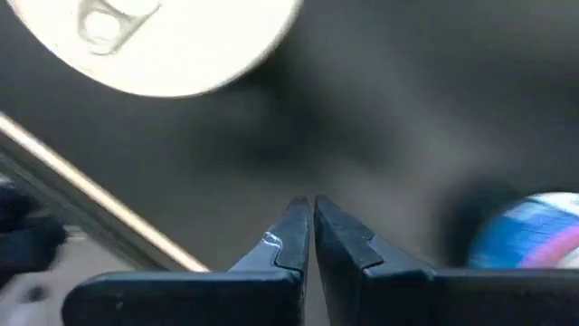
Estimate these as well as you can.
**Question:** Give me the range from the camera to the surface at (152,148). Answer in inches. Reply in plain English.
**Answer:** That's 5.8 inches.

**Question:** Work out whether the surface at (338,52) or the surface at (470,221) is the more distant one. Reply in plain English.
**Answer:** The surface at (470,221) is deeper.

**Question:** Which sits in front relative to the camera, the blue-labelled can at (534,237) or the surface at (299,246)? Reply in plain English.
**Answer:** The surface at (299,246) is closer to the camera.

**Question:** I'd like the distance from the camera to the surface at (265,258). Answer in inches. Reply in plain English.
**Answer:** Depth: 2.5 inches.

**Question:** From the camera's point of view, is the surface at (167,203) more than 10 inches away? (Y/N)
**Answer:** N.

